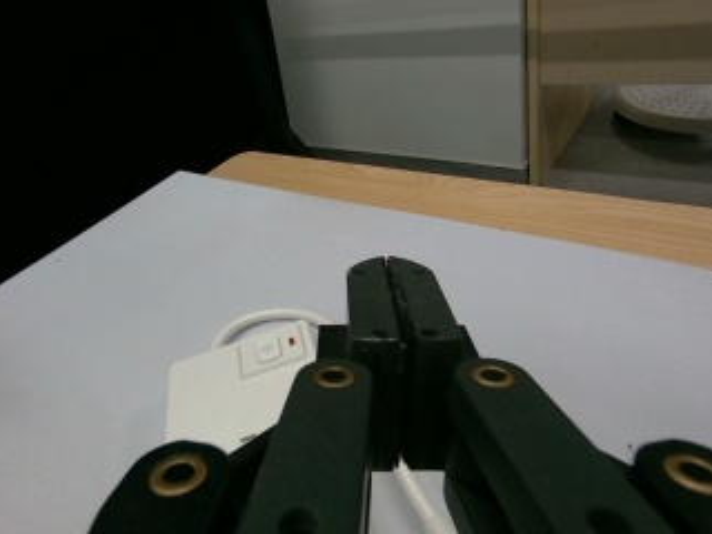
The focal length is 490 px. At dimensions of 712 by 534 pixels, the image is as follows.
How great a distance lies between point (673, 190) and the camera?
1.305m

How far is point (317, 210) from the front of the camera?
0.437m

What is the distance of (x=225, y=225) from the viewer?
0.448 m

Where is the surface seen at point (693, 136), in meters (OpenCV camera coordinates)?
(1.030, -0.398, 1.493)

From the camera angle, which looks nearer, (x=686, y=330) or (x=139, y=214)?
(x=686, y=330)

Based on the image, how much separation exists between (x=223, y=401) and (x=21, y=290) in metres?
0.309

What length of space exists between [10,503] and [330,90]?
61.37 inches

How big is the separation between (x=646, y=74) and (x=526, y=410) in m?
1.374

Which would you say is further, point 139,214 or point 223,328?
point 139,214

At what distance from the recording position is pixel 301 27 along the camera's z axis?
1.547 metres

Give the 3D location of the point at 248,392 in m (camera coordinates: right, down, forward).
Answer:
(-0.056, 0.065, 0.250)

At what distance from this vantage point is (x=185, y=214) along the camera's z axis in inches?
19.13

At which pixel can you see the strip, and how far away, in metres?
[248,390], 0.251 metres

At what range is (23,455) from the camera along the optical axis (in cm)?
28.0

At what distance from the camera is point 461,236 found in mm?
360

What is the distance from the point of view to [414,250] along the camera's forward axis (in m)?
0.359

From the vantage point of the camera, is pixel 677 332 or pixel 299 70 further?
pixel 299 70

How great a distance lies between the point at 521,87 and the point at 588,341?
120.2cm
